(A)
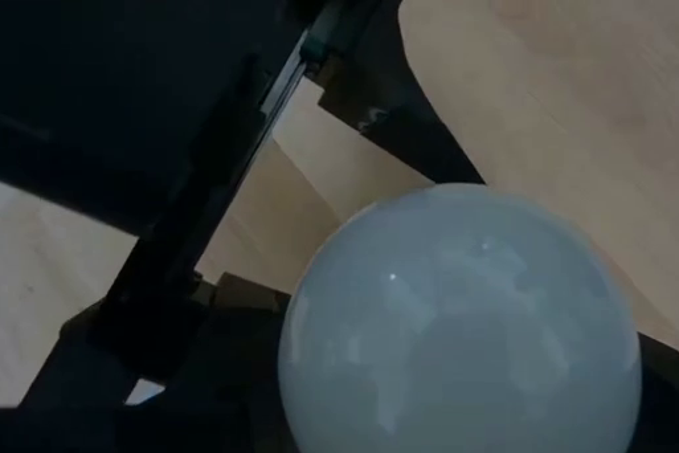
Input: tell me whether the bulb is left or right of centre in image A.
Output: right
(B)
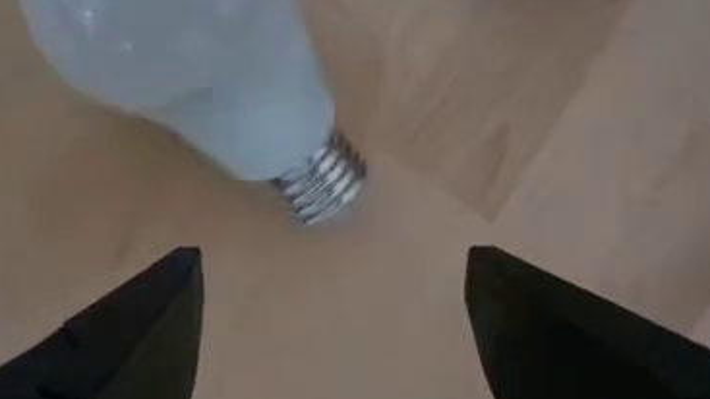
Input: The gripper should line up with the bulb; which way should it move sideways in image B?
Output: left
